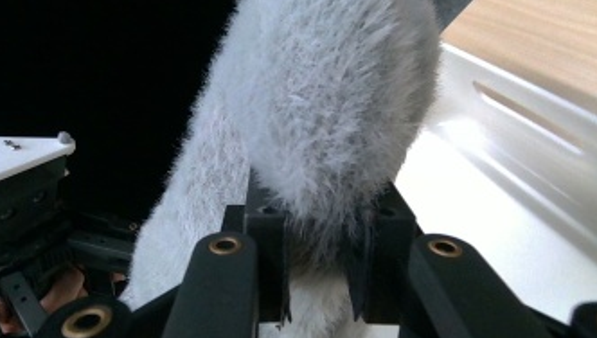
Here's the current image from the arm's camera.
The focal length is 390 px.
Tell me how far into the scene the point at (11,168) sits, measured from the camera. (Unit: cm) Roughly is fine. The point at (11,168) sits about 20 centimetres away.
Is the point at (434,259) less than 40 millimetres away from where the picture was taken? No
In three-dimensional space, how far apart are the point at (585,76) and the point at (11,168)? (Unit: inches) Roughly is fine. Around 14 inches, point to point.
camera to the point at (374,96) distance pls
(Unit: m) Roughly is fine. It's about 0.08 metres away.
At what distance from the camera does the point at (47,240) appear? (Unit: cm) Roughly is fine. Somewhere near 22 centimetres.
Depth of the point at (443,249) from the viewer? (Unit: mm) Its depth is about 73 millimetres.
